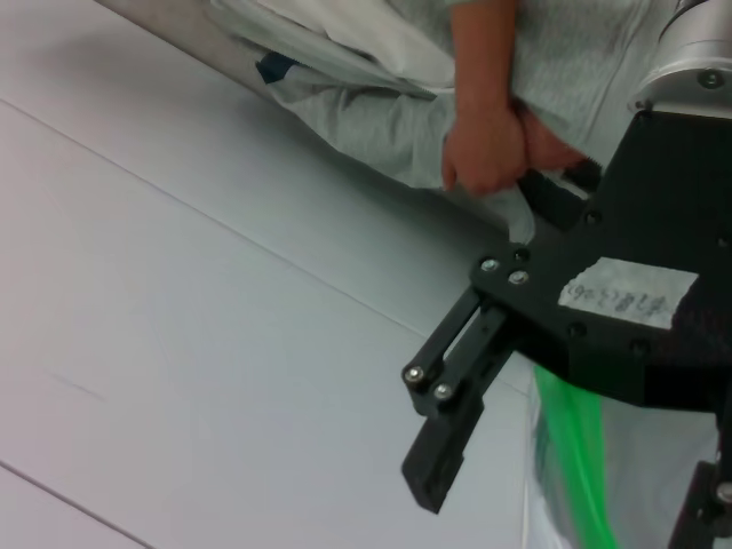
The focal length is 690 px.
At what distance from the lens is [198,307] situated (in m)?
0.673

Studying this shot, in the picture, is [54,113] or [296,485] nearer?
[296,485]

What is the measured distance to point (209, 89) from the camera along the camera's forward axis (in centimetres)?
104.4

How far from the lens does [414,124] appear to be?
806mm

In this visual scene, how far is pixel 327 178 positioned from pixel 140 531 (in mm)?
621

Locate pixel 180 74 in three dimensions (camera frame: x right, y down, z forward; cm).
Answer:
(-26.4, -30.1, 103.8)

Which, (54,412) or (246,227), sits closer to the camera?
(54,412)

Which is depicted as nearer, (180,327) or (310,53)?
(180,327)

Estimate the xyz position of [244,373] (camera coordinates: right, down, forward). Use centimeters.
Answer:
(-10.4, 8.7, 63.3)

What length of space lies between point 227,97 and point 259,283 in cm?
42.1

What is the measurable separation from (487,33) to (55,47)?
1.952 feet

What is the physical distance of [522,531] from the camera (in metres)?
0.633

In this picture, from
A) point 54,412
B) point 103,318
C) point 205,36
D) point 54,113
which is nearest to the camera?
point 54,412

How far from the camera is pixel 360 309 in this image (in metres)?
0.793

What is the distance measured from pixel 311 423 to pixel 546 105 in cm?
37.6

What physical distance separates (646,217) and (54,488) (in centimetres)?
41.2

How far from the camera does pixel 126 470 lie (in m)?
0.506

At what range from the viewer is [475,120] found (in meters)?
0.696

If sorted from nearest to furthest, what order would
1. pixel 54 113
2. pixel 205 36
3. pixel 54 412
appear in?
pixel 54 412
pixel 54 113
pixel 205 36

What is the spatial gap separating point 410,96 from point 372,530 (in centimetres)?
49.1

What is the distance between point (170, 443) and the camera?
1.775ft

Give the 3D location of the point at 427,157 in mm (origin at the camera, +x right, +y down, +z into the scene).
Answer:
(81, -142, 819)

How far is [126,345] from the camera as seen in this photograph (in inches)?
23.43
